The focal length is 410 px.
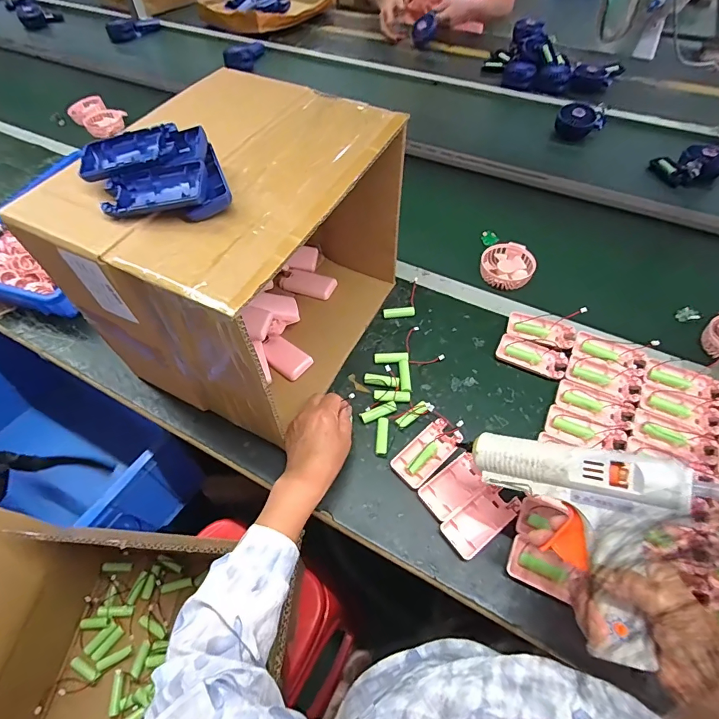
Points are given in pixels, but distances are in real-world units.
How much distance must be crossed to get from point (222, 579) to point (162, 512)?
20.99 inches

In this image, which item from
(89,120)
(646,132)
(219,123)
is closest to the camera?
(219,123)

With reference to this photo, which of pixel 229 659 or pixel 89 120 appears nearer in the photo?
pixel 229 659

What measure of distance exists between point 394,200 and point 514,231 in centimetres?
56.8

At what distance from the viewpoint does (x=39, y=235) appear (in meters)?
0.366

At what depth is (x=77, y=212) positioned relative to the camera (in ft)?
1.235

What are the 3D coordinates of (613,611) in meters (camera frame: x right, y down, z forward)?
(0.205, 0.203, 0.332)

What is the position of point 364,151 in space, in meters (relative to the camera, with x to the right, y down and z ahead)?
(0.005, -0.220, 0.434)

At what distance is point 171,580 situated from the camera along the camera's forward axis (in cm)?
67.0

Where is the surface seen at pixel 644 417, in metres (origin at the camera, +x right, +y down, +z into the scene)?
(0.373, 0.075, 0.538)

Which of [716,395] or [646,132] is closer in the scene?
[716,395]

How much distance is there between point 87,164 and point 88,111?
2.967 ft

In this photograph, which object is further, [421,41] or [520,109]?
[421,41]

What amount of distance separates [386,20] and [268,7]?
0.413m

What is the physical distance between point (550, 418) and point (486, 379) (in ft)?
0.319

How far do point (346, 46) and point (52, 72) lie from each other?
997 millimetres

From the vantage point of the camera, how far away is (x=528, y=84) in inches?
42.61

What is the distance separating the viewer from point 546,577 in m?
0.439

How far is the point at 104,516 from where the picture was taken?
2.181 ft

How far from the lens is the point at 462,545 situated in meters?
0.457

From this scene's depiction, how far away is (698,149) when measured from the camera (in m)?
0.840

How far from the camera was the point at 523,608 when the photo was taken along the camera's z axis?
43.0 cm

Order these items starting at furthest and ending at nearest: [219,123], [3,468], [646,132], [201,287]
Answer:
[646,132] > [3,468] > [219,123] > [201,287]
